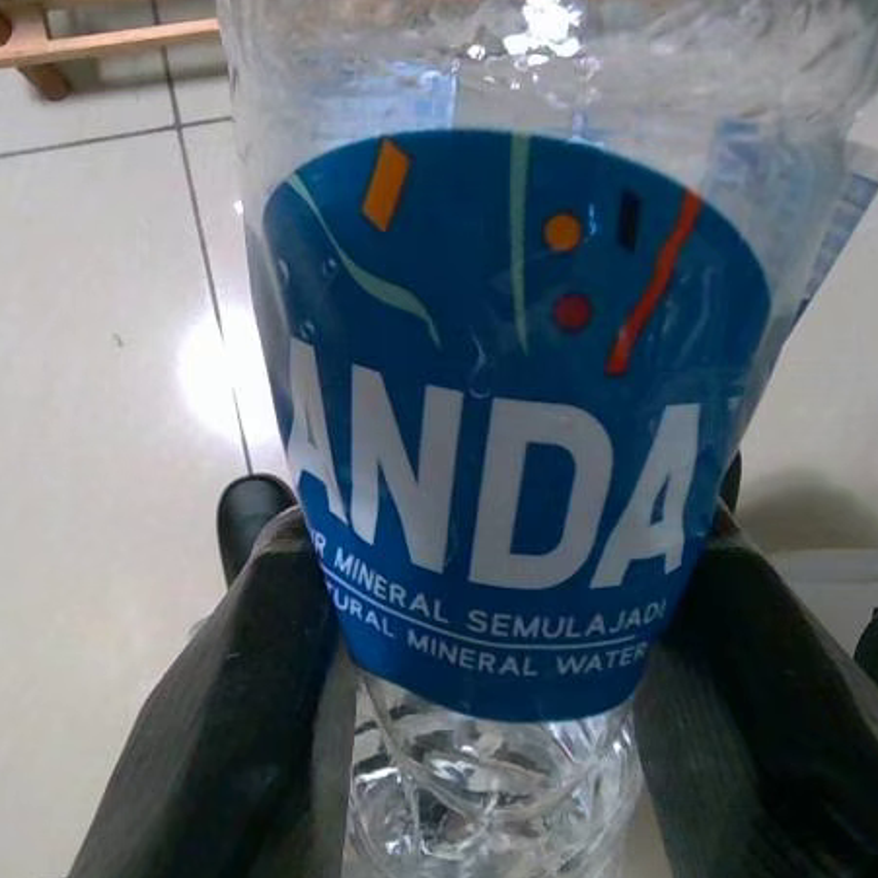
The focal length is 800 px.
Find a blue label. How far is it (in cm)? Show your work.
Position in the image: (505, 548)
Endpoints: (270, 361), (720, 480)
Apparent size = √((720 - 270)² + (480 - 361)²) = 465 px
Actual size ≈ 3.8 cm
Depth = focal length × actual size / apparent size = 800 × 3.8 / 465 = 6.5 cm
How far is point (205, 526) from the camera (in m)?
0.63
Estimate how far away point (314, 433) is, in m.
0.06
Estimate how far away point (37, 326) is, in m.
0.60
